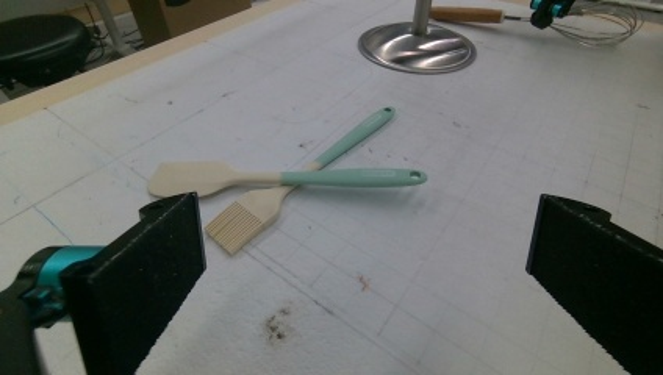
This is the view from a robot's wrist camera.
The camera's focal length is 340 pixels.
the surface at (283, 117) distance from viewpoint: 33 cm
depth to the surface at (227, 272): 21 cm
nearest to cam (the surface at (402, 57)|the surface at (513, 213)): the surface at (513, 213)
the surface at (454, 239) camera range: 23 cm
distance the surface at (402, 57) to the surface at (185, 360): 37 cm
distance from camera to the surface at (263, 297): 20 cm
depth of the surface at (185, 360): 18 cm
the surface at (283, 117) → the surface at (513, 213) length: 21 cm
